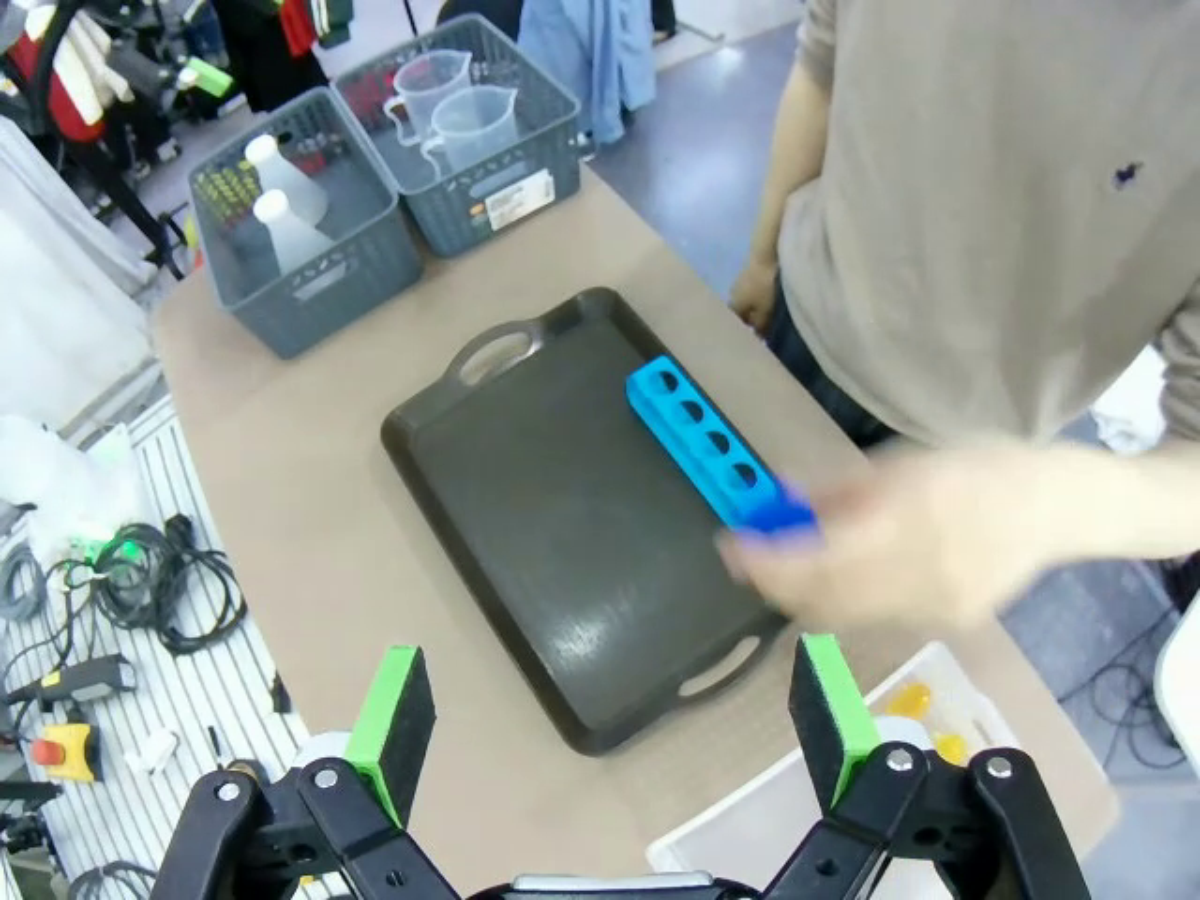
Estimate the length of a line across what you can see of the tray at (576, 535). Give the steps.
Real span ~ 22.2 cm
Edges: (471, 589), (676, 467)
Span in the image = sqrt((676 - 471)**2 + (589 - 467)**2) = 239 px
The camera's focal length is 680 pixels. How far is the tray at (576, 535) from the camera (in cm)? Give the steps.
Depth = focal length * real span / span in the image = 680 * 22.2 / 239 = 63.2 cm
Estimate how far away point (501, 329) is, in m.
0.683
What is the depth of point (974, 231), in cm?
40.9
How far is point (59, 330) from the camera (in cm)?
148.2
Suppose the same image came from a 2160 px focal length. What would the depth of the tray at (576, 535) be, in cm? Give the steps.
Depth = focal length * real span / span in the image = 2160 * 22.2 / 239 = 200.6 cm
